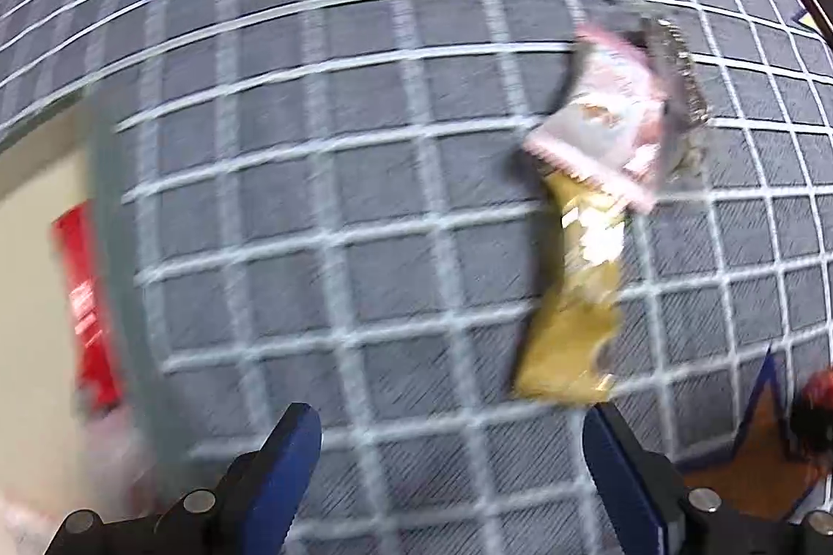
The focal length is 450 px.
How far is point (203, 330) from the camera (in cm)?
16.0
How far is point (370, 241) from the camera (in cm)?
16.9
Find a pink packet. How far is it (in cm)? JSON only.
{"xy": [606, 133], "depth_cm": 17.0}
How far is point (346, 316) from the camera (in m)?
0.17
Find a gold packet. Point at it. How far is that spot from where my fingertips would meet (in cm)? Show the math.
Where the fingertips would meet: at (452, 411), depth ≈ 13.1 cm
Gold packet: at (577, 318), depth ≈ 16.7 cm
Forward = object depth - fingertip depth = 16.7 - 13.1 = 3.6 cm
Right of the fingertips ≈ 4.7 cm
Down from the fingertips ≈ -2.5 cm
Distance = sqrt(forward^2 + right^2 + down^2) = sqrt(3.6^2 + 4.7^2 + (-2.5)^2) = 6.4 cm
